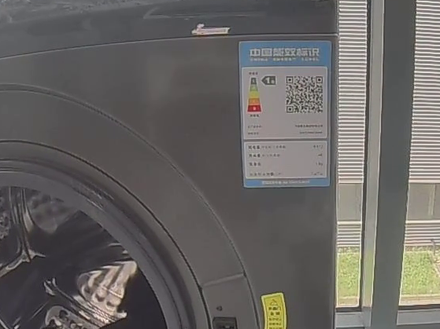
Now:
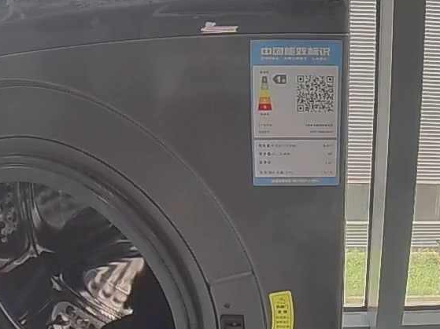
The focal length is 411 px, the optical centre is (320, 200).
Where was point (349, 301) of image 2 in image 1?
[343, 302]
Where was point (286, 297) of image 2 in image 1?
[278, 299]
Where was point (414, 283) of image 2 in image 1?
[408, 283]
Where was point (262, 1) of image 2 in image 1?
[250, 3]
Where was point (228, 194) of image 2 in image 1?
[219, 196]
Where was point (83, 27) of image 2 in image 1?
[71, 31]
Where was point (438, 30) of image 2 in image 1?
[429, 28]
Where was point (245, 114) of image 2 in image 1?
[235, 115]
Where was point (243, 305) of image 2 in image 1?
[236, 308]
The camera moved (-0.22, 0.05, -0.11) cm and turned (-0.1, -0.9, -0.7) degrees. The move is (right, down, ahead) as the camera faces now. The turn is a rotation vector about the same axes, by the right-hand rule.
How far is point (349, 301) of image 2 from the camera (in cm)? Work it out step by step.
Same point in image 1: (343, 302)
Lens distortion: small
Corrected for the turn = (343, 302) rotated by (0.1, 0.9, 0.7) degrees = (348, 302)
Parallax in x = 348 - 349 = -1 px, too small to triangulate
Depth by eye ≈ 112.8 cm
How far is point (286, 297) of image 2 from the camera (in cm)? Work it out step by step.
Same point in image 1: (278, 299)
Lens distortion: small
Corrected for the turn = (278, 299) rotated by (0.1, 0.9, 0.7) degrees = (283, 298)
Parallax in x = 283 - 286 = -3 px, too small to triangulate
Depth by eye ≈ 35.1 cm
